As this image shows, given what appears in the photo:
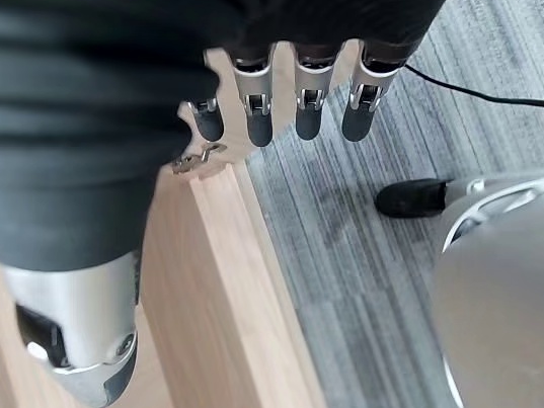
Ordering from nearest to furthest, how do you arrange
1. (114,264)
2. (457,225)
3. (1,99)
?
(1,99) < (114,264) < (457,225)

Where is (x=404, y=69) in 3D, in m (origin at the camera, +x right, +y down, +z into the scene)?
(0.233, -0.239, 0.598)

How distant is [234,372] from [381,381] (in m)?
0.291

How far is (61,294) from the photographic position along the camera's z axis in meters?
0.059

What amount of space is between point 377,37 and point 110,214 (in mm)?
89

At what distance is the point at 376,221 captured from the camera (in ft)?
2.051

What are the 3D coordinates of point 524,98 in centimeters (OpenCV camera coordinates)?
(39.6, -16.6, 54.6)

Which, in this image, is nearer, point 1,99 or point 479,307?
point 1,99

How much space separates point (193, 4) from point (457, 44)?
65.6cm

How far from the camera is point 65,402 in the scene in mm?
286

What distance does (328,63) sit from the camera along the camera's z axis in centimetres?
14.4

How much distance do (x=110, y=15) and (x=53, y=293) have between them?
50 mm

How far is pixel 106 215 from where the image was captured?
0.056 metres

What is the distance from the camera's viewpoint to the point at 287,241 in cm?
68.8

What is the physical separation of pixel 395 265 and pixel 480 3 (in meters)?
0.459

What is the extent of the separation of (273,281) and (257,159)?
0.264 meters

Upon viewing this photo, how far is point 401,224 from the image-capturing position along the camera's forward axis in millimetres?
611

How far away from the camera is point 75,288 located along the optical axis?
0.059 meters

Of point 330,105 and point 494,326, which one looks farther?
point 330,105

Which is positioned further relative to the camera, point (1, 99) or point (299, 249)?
point (299, 249)

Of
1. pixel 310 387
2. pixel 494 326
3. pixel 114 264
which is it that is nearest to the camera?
pixel 114 264

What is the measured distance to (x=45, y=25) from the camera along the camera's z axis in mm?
38

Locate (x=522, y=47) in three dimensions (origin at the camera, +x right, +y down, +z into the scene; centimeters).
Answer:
(39.2, -24.7, 54.4)
